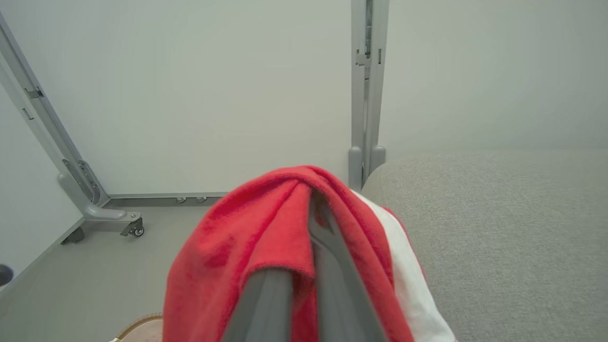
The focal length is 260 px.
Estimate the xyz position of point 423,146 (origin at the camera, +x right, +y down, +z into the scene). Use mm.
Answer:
(347, -70, 762)

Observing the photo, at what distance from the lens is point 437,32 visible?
1.991 feet

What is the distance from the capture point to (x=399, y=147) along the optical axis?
2.530ft

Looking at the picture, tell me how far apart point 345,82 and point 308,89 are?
10.0cm

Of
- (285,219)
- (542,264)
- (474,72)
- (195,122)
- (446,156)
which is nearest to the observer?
(285,219)

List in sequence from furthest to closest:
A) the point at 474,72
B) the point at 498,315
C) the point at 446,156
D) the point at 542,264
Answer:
the point at 474,72 → the point at 446,156 → the point at 542,264 → the point at 498,315

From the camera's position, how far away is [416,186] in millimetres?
412

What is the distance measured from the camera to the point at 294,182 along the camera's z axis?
9.5 centimetres

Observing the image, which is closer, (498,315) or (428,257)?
(498,315)

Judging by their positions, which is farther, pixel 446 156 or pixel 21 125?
pixel 21 125

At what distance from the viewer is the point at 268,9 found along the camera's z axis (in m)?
0.609

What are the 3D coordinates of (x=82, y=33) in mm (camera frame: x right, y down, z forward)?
(-608, -377, 663)

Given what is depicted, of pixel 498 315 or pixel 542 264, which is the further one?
pixel 542 264

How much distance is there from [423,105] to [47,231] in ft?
3.845

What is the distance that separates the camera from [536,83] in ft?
2.111

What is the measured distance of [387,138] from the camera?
758 millimetres

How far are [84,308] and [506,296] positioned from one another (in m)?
0.932

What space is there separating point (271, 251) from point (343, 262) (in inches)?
0.79

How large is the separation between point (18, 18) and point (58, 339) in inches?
34.47

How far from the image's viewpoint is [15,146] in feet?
2.165

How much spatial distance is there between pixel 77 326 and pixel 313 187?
881mm

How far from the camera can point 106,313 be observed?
64.2 centimetres

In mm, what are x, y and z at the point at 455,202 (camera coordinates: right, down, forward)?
(209, 44, 361)
